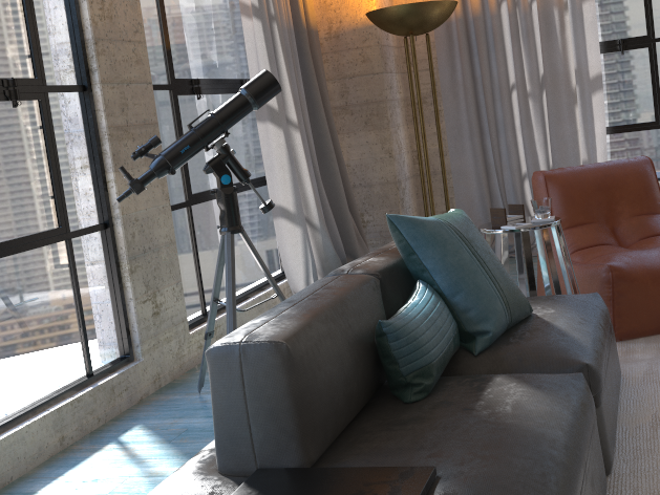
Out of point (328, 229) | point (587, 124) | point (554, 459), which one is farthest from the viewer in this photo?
point (587, 124)

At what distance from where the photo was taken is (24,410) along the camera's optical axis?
3677 millimetres

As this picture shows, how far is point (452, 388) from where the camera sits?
2556 millimetres

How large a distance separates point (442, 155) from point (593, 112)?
1.19 m

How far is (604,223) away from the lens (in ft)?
15.5

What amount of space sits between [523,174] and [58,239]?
12.6ft

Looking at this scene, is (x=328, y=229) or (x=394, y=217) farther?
(x=328, y=229)

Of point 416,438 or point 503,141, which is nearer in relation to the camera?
point 416,438

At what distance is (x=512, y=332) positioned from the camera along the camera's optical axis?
3023mm

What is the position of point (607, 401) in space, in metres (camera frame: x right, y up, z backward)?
(0.87, -0.48, -2.90)

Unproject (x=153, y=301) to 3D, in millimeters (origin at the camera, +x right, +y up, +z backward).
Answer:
(-836, -255, -4494)

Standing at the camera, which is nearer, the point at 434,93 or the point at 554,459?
the point at 554,459

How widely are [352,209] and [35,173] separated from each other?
2.91 m

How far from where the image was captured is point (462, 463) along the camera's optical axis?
2.03 meters

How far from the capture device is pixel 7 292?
364 cm

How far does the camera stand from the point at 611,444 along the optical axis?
2.82 metres

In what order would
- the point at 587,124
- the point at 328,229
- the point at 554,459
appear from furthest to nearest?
the point at 587,124 → the point at 328,229 → the point at 554,459

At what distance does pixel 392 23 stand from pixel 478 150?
1.31 m

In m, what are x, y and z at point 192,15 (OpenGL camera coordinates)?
(-0.77, 1.31, -5.24)

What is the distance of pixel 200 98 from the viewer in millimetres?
5259

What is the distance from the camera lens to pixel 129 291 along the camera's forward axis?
4.33 meters

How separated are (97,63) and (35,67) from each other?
364 millimetres

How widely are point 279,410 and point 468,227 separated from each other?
50.9 inches
